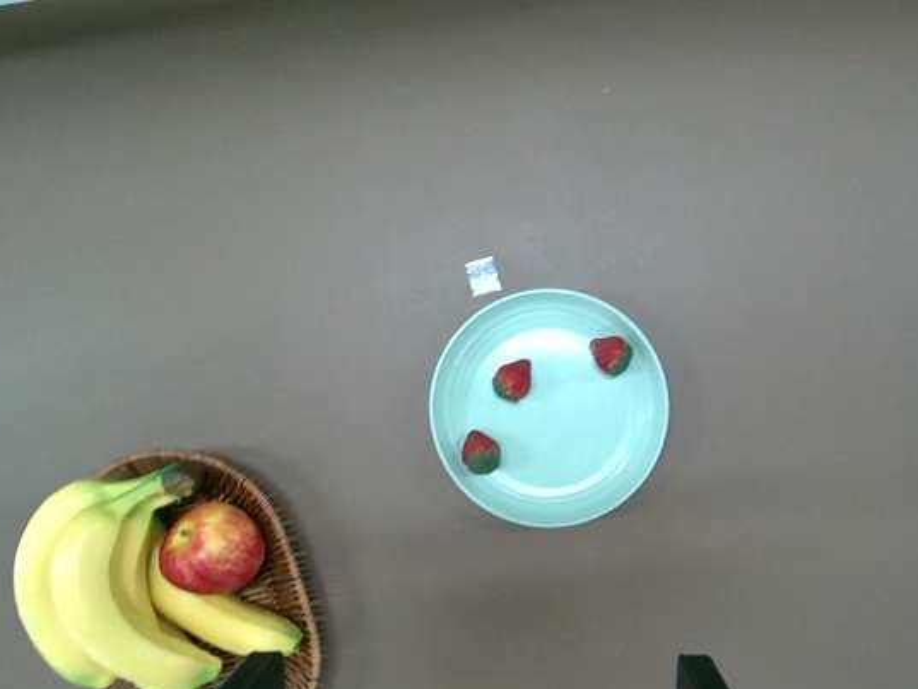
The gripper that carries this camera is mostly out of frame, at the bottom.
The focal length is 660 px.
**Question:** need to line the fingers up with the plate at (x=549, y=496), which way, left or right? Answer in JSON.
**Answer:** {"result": "right"}

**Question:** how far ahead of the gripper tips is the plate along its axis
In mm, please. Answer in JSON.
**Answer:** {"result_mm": 400}

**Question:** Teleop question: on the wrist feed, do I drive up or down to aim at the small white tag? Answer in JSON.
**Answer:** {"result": "up"}

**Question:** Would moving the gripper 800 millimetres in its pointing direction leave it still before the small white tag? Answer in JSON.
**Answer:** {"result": false}

